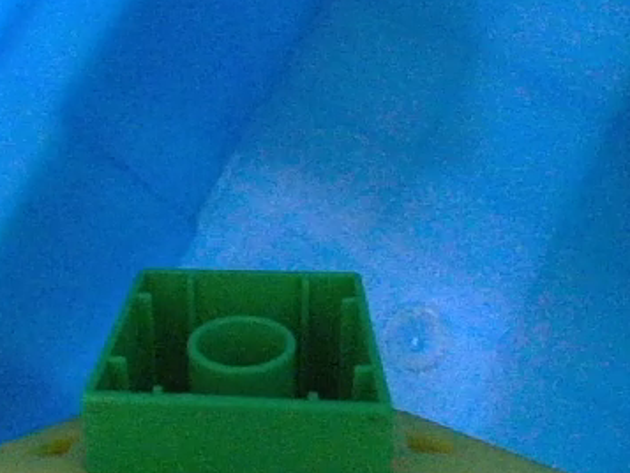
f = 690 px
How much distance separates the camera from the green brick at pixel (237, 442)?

~2.7 inches

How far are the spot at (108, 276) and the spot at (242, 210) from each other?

~2.5 inches

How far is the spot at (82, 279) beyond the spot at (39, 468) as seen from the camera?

~1.4 inches

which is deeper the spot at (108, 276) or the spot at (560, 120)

the spot at (560, 120)

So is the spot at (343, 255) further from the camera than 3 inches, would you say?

yes

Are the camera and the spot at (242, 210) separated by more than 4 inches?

yes

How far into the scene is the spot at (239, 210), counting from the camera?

~7.1 inches

